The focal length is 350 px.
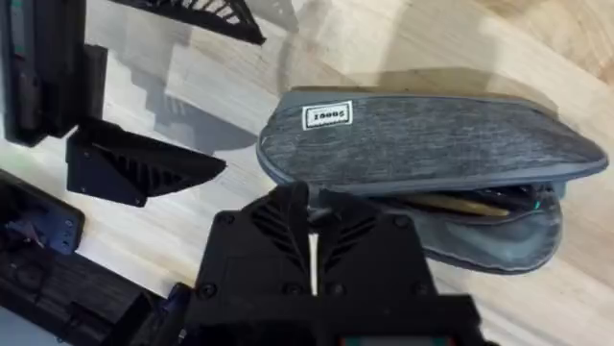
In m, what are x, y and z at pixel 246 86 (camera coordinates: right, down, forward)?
(-0.057, -0.071, 0.306)

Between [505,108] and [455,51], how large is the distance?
5.9 centimetres

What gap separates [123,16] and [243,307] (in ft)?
0.969

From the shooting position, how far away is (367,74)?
284mm

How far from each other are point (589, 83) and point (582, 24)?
0.043m

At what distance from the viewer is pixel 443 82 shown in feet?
0.905

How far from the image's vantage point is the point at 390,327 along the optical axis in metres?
0.093

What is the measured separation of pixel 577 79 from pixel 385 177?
0.169 metres

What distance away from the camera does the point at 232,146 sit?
13.17 inches

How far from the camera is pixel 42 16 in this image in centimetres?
17.2

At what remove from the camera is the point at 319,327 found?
93 millimetres

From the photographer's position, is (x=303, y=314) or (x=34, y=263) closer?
(x=303, y=314)

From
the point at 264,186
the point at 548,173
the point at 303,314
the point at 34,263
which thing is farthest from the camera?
the point at 34,263

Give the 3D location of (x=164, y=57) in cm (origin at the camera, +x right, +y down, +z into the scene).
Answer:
(-12.8, -9.7, 30.7)

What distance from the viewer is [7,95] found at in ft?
0.622

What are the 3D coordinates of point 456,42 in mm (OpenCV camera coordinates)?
(108, -94, 262)

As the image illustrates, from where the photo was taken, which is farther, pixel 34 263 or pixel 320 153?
pixel 34 263

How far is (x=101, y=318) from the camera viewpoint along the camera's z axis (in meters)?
2.008

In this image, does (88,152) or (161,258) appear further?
(161,258)

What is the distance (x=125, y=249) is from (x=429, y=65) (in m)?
0.392

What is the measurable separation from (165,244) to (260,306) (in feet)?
1.145

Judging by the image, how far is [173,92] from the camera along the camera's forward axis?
1.052 ft

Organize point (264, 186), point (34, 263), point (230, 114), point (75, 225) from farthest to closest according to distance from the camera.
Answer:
1. point (34, 263)
2. point (75, 225)
3. point (264, 186)
4. point (230, 114)
